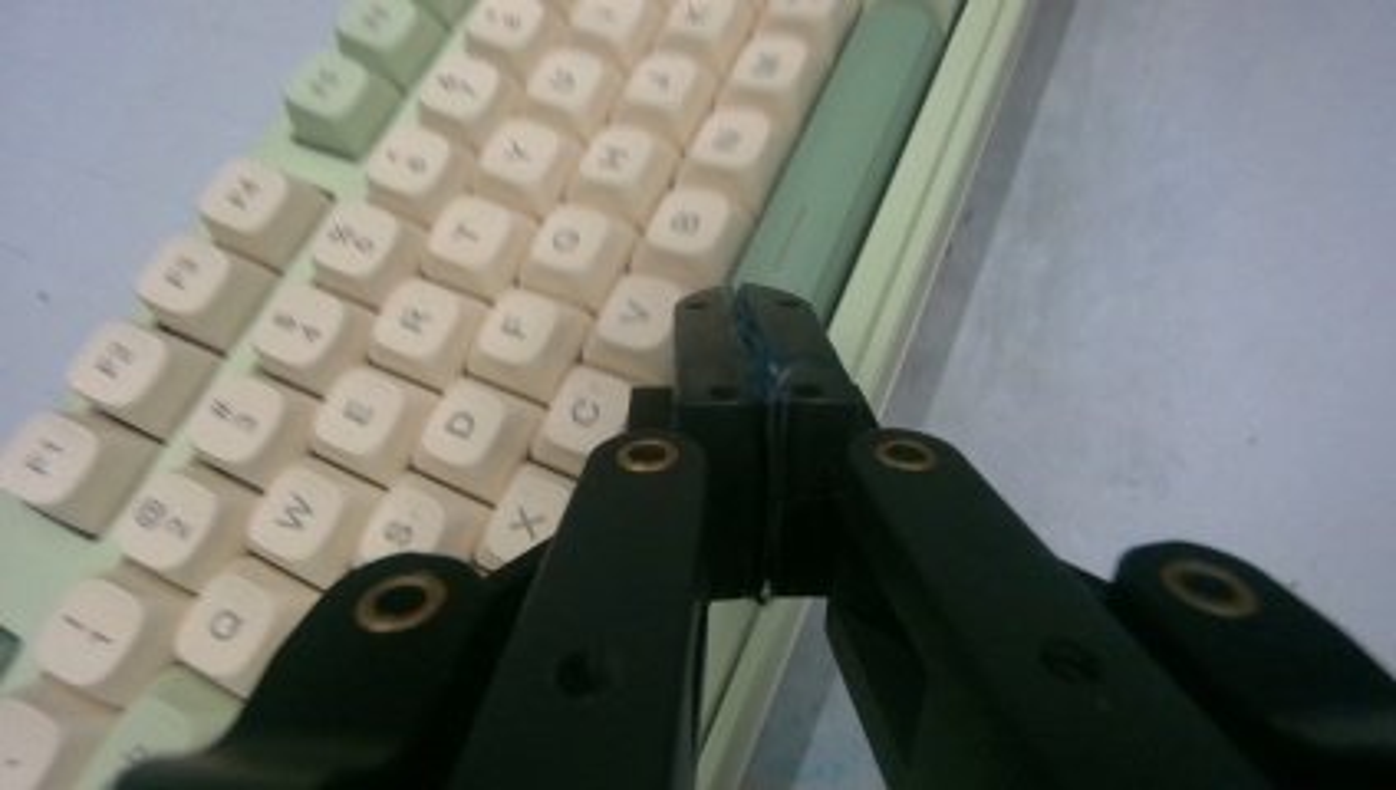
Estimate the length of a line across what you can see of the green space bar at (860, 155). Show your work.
Actual size ≈ 1.8 cm
Endpoints: (803, 131), (894, 170)
Size in the image = √((894 - 803)² + (170 - 131)²) = 99 px
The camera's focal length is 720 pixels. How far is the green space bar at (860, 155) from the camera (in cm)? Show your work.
Distance = focal length × actual size / size in the image = 720 × 1.8 / 99 = 13.1 cm
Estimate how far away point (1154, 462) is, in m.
0.122
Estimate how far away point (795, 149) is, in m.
0.134
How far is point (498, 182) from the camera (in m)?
0.134
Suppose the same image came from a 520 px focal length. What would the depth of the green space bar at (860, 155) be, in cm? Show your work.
Distance = focal length × actual size / size in the image = 520 × 1.8 / 99 = 9.5 cm
